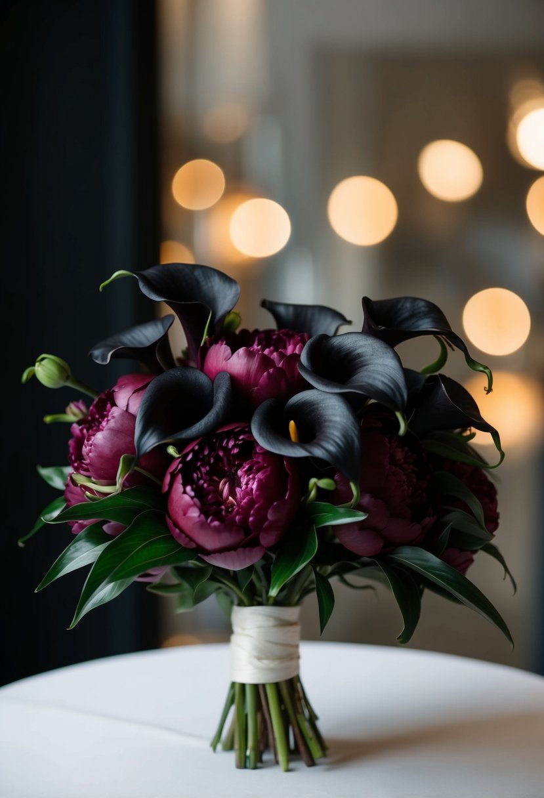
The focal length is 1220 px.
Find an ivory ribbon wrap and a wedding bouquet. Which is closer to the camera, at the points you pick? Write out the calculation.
Ivory ribbon wrap: at (264, 644), depth ≈ 85.8 cm
Wedding bouquet: at (273, 479), depth ≈ 76.2 cm
Depths: 76.2 < 85.8
Closer: wedding bouquet
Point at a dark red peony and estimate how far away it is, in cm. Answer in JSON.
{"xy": [230, 497], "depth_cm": 76.4}
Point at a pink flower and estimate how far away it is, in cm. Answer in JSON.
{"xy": [109, 444], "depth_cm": 79.3}
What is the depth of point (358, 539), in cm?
78.1
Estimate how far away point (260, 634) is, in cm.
85.9
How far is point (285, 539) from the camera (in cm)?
78.3
